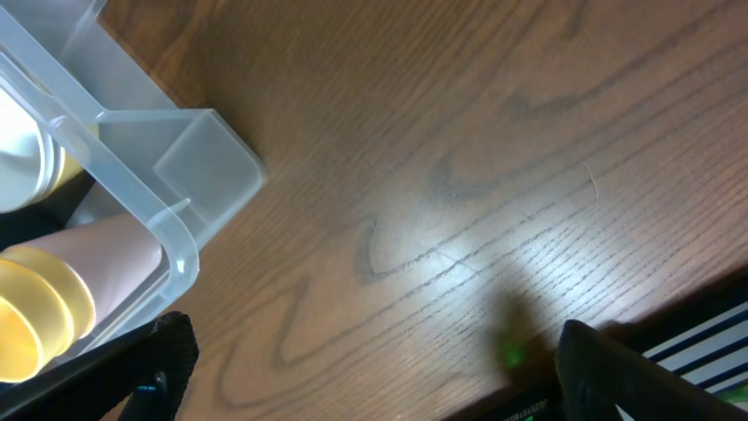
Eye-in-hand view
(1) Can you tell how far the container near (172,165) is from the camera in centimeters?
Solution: Roughly 30.3 cm.
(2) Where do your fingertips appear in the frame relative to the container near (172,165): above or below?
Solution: Below.
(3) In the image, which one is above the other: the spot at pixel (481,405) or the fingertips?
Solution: The fingertips.
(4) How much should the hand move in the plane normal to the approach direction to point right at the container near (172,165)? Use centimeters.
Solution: Left: 16.1 cm and down: 2.3 cm.
